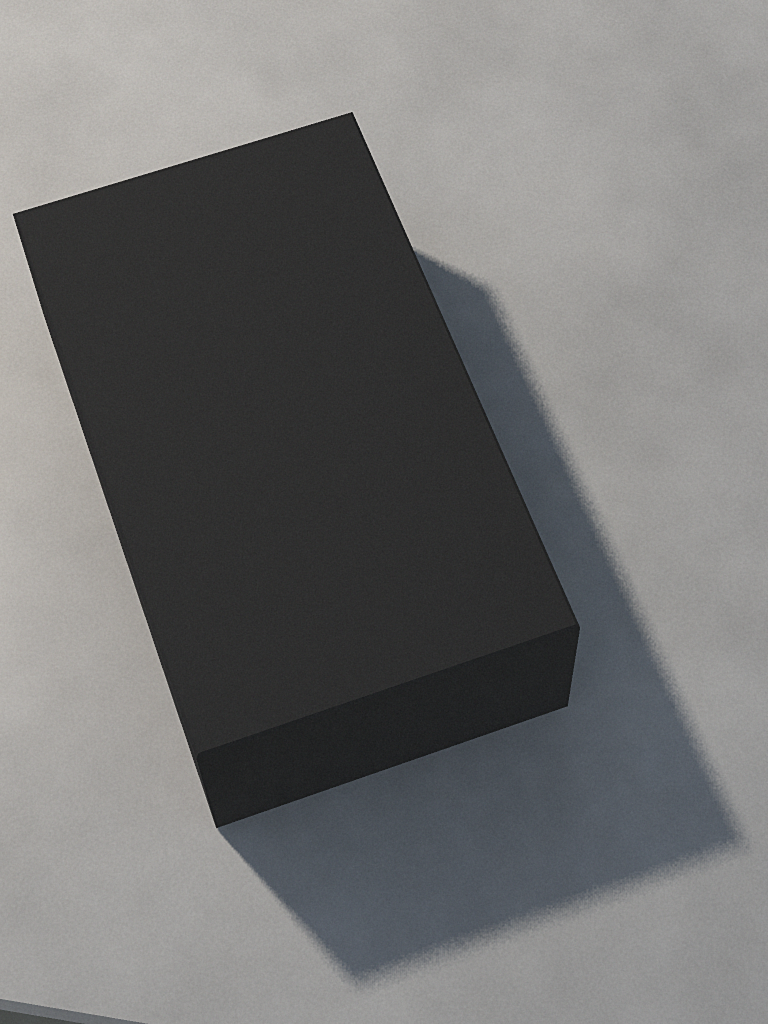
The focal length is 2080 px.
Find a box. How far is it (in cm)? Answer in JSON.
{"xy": [297, 468], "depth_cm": 48.8}
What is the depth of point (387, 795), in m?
0.502
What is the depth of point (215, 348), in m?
0.503
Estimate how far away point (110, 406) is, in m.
0.497
